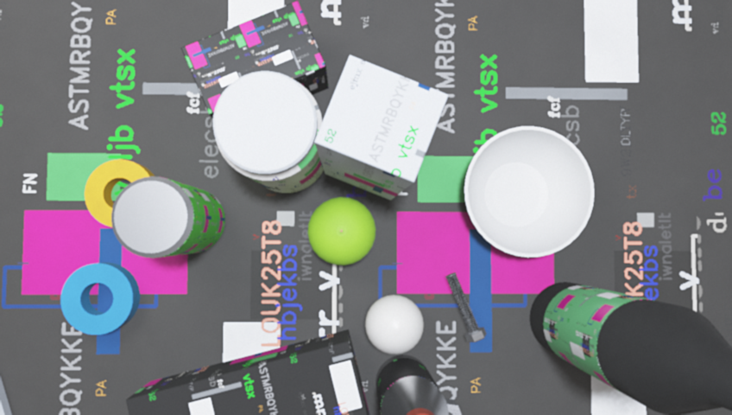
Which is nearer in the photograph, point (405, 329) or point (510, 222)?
point (405, 329)

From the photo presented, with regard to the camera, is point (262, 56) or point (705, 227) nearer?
point (262, 56)

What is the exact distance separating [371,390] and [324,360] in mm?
90

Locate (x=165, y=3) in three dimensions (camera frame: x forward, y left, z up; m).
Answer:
(0.563, 0.210, 0.213)

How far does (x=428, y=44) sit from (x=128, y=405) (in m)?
0.457

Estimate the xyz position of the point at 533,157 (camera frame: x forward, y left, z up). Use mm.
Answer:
(558, -174, 52)

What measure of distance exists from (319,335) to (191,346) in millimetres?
131

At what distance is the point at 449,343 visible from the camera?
556mm

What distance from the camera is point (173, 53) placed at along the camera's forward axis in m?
0.560

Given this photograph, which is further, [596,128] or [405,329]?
[596,128]

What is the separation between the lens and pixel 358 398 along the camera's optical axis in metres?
0.488

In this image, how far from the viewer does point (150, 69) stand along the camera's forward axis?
1.833 feet

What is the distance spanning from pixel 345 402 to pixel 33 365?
0.321 metres

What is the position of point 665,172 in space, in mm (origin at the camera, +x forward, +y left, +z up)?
(573, -320, 37)

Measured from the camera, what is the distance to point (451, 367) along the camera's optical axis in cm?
55.5

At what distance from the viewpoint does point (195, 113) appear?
0.558m

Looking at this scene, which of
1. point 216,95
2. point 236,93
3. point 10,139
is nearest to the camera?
point 236,93

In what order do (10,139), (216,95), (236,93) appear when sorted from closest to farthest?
(236,93), (216,95), (10,139)

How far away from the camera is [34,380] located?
539 millimetres

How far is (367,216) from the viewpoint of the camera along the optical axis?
1.677ft

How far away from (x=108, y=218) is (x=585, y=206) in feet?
1.545

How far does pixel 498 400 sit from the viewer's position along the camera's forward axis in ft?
1.821

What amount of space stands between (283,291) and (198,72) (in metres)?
0.229
